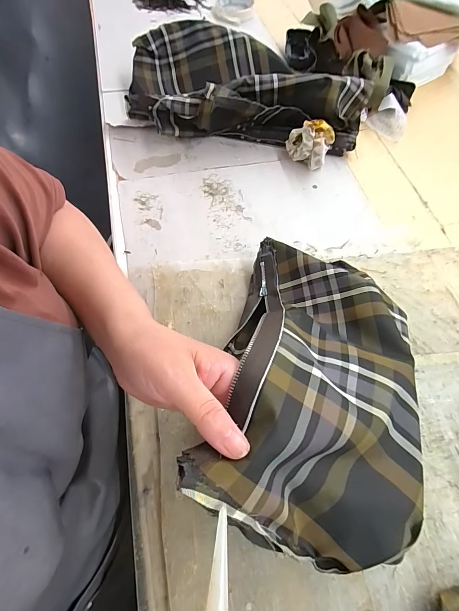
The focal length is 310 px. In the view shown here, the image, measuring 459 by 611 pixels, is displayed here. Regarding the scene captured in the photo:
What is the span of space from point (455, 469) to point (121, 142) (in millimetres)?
612

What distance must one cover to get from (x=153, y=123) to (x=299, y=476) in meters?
0.54

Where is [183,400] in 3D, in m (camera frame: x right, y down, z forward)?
(-0.027, 0.054, 0.172)

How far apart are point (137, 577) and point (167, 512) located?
0.06 meters

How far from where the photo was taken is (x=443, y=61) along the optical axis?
61.4 centimetres

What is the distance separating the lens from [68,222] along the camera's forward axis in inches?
11.83

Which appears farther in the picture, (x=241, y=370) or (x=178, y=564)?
(x=178, y=564)

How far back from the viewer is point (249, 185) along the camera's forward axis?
1.569ft

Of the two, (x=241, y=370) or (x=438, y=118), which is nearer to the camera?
(x=241, y=370)

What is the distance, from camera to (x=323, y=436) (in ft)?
0.60

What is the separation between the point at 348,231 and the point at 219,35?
433 millimetres

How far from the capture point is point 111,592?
13.79 inches

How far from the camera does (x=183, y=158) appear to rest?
488 mm

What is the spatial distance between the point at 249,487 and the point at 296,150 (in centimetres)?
48.0

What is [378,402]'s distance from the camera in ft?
0.71

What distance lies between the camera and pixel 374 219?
465 mm

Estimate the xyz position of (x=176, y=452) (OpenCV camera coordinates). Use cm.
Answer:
(-5.3, 14.3, 29.4)

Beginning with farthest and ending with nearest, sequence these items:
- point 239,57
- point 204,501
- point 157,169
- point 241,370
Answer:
1. point 239,57
2. point 157,169
3. point 241,370
4. point 204,501

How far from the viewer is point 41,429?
0.630ft

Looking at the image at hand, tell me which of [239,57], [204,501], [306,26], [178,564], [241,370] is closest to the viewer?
[204,501]

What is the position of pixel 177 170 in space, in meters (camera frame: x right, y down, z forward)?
(-0.083, -0.210, 0.474)

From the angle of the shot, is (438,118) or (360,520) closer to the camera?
(360,520)

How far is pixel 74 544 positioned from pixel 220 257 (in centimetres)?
33.5
